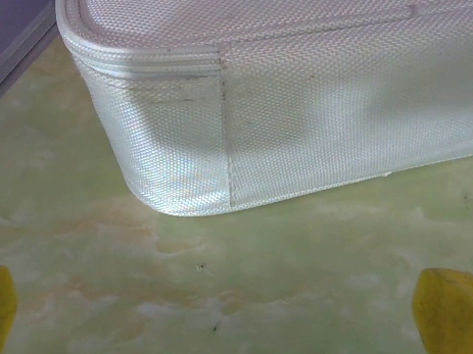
- quick check: the white pouch @ (311,46) left or right of the tool tip
- right
- Would moving the gripper 3 cm in its pointing direction leave it still before the white pouch @ (311,46)? (Y/N)
- Y
